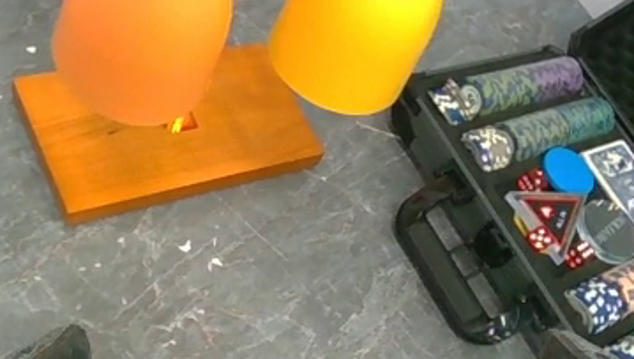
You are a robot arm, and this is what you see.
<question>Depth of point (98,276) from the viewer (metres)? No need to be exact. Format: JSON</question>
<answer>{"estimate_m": 0.52}</answer>
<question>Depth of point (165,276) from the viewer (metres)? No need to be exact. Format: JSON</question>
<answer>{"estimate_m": 0.54}</answer>
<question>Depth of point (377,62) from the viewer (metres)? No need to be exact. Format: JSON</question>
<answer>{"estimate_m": 0.41}</answer>
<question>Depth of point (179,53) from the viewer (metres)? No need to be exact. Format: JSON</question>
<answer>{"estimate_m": 0.37}</answer>
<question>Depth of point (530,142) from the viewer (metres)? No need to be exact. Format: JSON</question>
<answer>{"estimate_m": 0.66}</answer>
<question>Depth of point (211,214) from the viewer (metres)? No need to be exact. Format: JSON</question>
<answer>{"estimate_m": 0.58}</answer>
